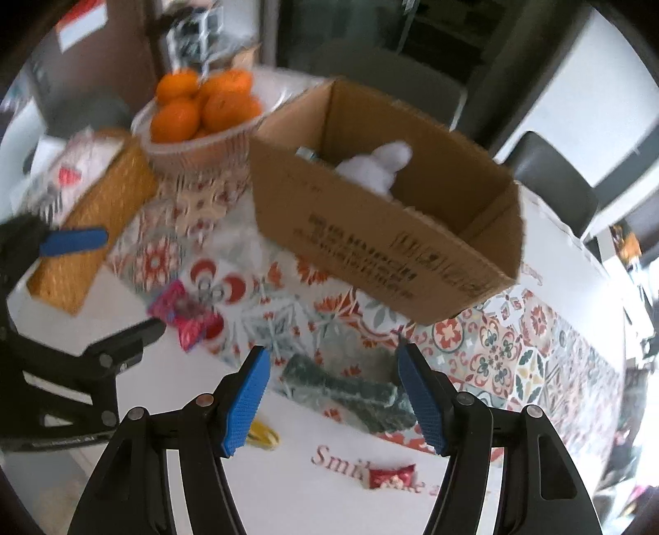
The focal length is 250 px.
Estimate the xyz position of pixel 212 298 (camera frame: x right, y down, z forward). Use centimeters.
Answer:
(-13.7, 1.7, 26.6)

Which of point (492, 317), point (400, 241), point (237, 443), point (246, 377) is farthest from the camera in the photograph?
point (492, 317)

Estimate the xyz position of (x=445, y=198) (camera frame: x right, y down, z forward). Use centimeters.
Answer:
(13.9, -10.4, 28.0)

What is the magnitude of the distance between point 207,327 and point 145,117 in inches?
15.46

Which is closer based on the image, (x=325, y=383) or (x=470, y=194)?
(x=325, y=383)

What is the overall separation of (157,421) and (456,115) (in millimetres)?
653

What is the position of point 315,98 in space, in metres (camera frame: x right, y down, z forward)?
(-0.018, -0.191, 0.212)

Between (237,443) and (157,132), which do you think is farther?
(157,132)

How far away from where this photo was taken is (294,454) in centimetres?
22.1

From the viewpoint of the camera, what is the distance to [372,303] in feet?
0.956

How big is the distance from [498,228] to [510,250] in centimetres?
5.0

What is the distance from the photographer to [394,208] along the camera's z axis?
0.507 feet

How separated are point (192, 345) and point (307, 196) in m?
0.183

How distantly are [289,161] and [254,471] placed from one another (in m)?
0.295

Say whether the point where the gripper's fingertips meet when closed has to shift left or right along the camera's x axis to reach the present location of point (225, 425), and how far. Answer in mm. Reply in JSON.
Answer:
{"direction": "left", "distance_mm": 36}

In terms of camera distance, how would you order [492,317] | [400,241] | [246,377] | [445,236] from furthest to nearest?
1. [492,317]
2. [400,241]
3. [445,236]
4. [246,377]

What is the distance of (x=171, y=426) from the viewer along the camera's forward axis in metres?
0.065

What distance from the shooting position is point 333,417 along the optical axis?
24.1 centimetres

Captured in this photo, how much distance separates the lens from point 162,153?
0.812 ft

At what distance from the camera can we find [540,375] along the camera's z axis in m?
0.290

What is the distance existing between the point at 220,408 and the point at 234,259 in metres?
0.239

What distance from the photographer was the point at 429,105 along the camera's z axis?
43.5 centimetres

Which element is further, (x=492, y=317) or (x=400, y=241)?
(x=492, y=317)

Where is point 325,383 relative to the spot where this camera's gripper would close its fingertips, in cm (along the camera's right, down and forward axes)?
(-0.7, 4.2, 6.0)

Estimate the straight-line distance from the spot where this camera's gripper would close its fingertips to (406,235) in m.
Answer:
0.094

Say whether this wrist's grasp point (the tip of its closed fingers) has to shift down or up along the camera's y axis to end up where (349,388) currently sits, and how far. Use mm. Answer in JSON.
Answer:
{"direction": "down", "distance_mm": 44}

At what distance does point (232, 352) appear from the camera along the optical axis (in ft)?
0.819
